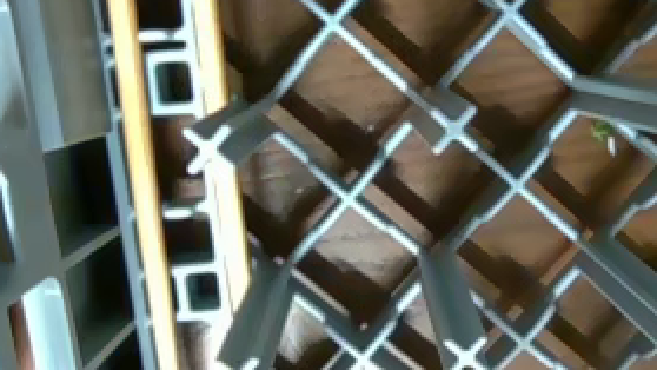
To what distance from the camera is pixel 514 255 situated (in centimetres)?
26.3

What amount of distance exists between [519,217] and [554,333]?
47 mm

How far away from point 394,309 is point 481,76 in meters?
0.082

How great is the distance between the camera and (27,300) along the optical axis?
194mm

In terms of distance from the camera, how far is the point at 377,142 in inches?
10.18

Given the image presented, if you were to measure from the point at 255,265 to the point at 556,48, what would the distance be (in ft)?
0.401

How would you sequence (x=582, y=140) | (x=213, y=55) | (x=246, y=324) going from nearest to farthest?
(x=246, y=324) → (x=213, y=55) → (x=582, y=140)

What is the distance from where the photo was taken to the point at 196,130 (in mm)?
172

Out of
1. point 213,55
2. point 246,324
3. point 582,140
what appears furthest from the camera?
point 582,140

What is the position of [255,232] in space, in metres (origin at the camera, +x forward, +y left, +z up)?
(0.265, 0.024, -0.016)

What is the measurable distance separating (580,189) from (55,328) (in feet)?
0.558

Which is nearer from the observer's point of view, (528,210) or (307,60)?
(307,60)

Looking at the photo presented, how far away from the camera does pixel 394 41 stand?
252 mm

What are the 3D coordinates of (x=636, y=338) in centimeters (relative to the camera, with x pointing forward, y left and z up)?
(25.7, -11.0, -5.4)

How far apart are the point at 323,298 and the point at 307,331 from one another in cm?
1.3

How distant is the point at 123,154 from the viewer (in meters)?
0.247

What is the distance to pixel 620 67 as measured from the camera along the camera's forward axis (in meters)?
0.246

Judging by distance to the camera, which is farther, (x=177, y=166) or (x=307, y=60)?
(x=177, y=166)

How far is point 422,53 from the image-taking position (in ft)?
0.827

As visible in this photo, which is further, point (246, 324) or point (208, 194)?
point (208, 194)

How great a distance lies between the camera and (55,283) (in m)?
0.203

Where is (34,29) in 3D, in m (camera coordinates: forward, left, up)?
(0.203, 0.072, 0.038)
